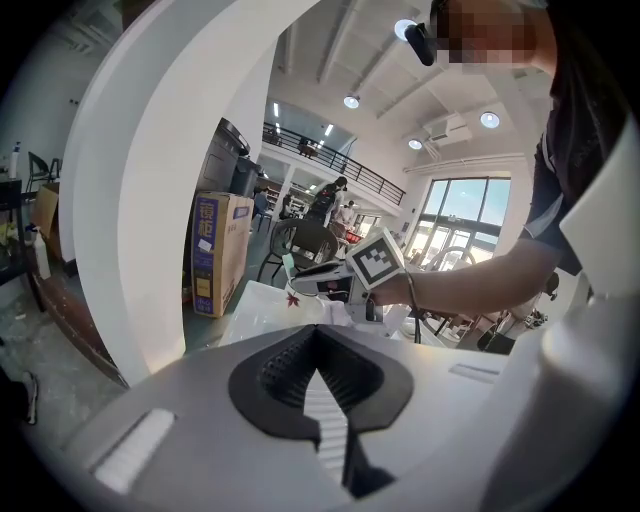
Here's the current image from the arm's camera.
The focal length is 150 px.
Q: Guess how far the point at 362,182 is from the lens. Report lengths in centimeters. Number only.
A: 599
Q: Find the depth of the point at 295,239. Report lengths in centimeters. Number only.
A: 138
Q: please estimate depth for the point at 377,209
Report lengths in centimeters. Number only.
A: 671
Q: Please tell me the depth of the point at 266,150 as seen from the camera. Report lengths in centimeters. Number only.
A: 499
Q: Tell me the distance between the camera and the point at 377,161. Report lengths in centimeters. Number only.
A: 552
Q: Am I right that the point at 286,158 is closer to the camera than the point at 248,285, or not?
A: No
